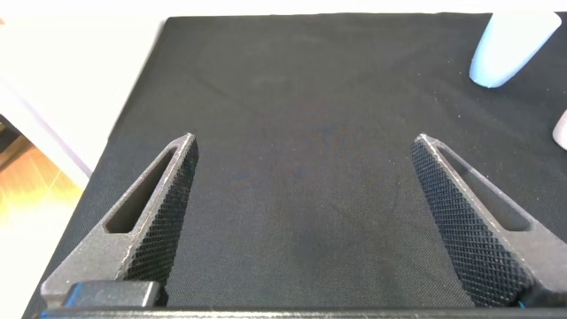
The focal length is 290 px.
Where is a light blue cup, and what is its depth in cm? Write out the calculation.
Position in the image: (508, 49)
Endpoints: (488, 24), (529, 60)
Size in pixels = sqrt((529 - 488)^2 + (60 - 24)^2) = 55 px
True size: about 7.6 cm
Distance = focal length * true size / size in pixels = 290 * 7.6 / 55 = 40.1 cm
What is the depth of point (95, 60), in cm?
41.8
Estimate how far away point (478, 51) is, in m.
0.438
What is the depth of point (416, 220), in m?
0.329
